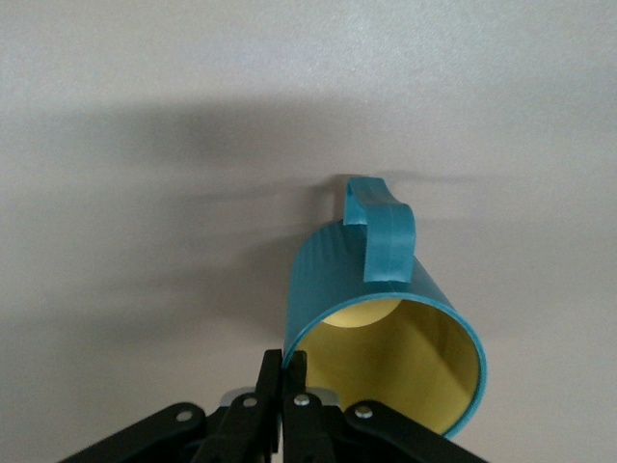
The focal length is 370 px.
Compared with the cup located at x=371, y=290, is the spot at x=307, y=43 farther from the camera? Yep.
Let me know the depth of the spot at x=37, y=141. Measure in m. ~0.201 metres.
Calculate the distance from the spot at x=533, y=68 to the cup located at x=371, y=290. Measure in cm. ~14.8 centimetres.
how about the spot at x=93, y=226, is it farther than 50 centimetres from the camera Nope.
